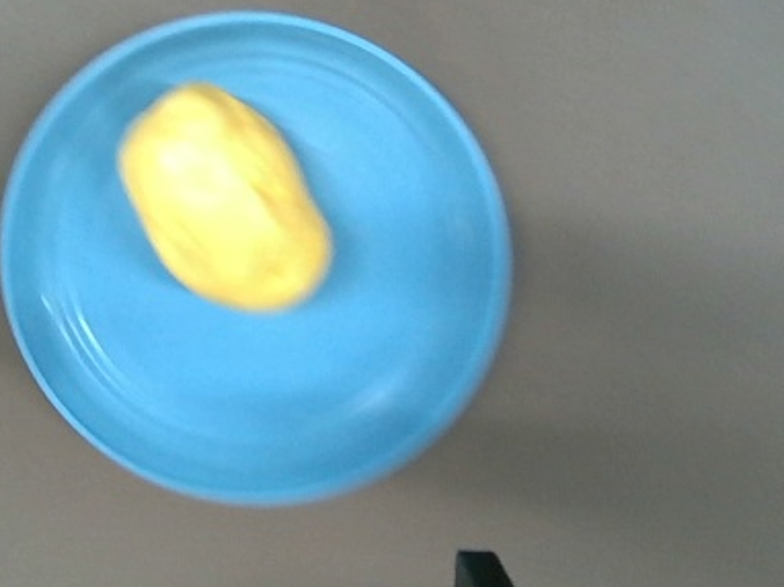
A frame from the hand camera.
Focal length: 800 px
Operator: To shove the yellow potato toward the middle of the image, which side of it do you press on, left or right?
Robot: left
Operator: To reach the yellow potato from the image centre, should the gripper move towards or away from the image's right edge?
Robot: away from
